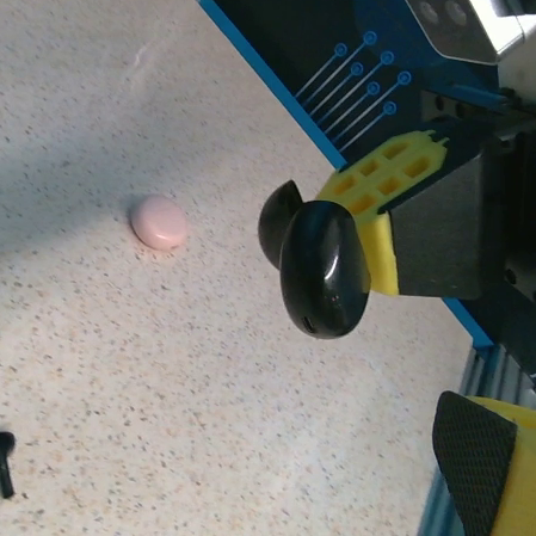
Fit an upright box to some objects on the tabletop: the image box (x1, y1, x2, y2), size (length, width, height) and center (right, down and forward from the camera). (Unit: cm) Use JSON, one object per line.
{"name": "pink round object", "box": [131, 195, 187, 251], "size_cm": [4.6, 4.1, 2.1], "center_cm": [-9.0, -3.4, 37.6]}

